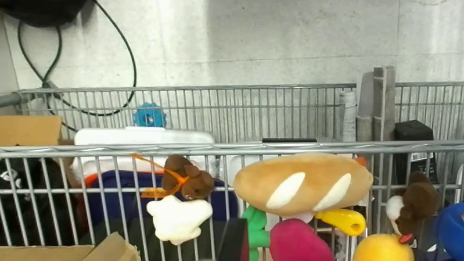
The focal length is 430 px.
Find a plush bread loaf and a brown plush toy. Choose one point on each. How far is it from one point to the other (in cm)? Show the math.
Plush bread loaf: at (298, 183), depth: about 41.2 cm
Brown plush toy: at (412, 205), depth: about 43.5 cm
Gap in the image plane: about 11.9 cm
Depth gap = 43.5 - 41.2 = 2.3 cm
Total distance = sqrt(gap in the image plane^2 + depth gap^2) = sqrt(11.9^2 + 2.3^2) = 12.1 cm
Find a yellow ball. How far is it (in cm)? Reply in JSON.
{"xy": [384, 256], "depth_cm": 44.4}
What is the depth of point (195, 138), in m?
0.877
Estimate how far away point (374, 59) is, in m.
1.123
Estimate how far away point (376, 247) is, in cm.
45.2
